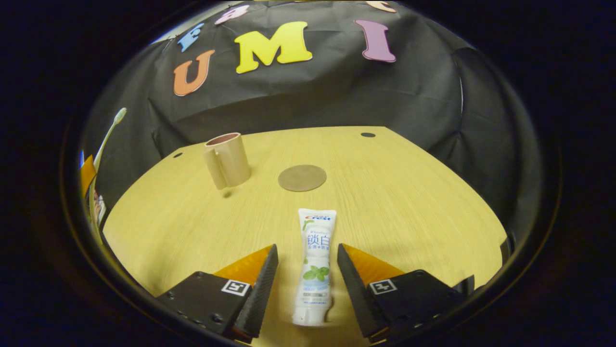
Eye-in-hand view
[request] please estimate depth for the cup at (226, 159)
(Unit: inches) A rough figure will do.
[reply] 10
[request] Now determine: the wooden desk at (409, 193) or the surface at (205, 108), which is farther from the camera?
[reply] surface at (205, 108)
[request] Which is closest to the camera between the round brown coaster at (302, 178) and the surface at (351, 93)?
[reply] round brown coaster at (302, 178)
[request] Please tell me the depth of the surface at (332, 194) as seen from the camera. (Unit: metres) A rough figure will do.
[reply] 0.24
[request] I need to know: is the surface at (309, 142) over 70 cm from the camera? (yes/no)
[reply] No.
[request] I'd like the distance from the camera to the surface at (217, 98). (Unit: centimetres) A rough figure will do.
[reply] 52
